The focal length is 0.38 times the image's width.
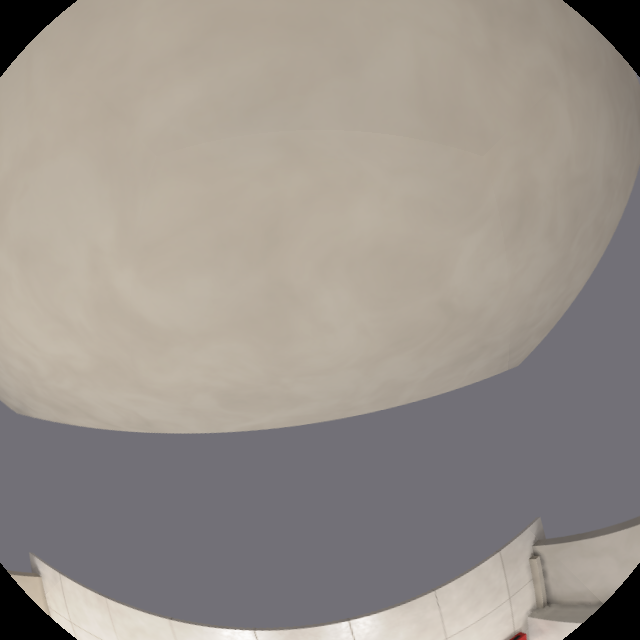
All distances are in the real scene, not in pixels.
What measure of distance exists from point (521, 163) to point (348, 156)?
2.011 feet

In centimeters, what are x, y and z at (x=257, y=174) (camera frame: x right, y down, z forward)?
(-13.8, -32.0, 45.5)

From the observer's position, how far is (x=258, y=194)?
1.608 ft

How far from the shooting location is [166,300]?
64.2cm

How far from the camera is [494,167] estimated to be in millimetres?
493

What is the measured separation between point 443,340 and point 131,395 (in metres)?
1.71

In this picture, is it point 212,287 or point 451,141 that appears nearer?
point 451,141

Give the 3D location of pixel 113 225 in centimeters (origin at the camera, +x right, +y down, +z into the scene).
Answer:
(-52.9, -24.2, 42.7)

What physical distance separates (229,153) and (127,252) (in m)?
0.38

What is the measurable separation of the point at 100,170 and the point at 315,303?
2.431 ft

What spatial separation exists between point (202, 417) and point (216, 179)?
134.6cm

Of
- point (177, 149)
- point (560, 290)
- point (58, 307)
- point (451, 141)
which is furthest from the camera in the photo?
point (560, 290)

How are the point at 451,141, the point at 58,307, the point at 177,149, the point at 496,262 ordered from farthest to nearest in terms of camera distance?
the point at 496,262
the point at 58,307
the point at 451,141
the point at 177,149

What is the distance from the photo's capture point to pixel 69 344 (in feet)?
2.12

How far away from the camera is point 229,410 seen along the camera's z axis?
1.26 m

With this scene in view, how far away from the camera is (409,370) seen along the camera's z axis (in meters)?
1.31

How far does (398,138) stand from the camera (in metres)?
0.43

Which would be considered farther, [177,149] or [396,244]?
[396,244]

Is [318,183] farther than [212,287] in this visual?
No

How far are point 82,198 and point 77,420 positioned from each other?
205.6 centimetres

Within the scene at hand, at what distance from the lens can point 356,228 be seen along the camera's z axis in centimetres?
60.7

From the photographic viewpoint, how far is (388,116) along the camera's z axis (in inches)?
15.40

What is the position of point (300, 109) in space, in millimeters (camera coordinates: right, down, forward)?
(-40, -431, 362)
